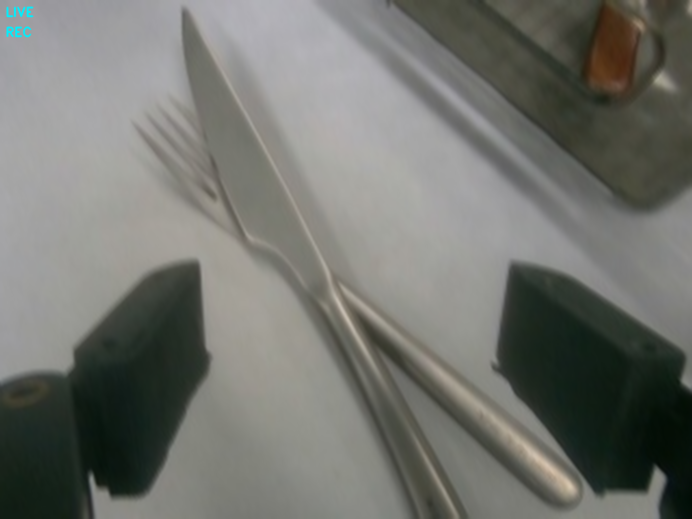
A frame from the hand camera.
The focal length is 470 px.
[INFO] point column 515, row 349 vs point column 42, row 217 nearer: point column 515, row 349
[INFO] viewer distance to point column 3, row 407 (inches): 2
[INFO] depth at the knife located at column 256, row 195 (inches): 6
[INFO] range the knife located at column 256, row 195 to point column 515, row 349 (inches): 4
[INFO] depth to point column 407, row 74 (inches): 8
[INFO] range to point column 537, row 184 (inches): 7
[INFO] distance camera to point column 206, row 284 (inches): 7
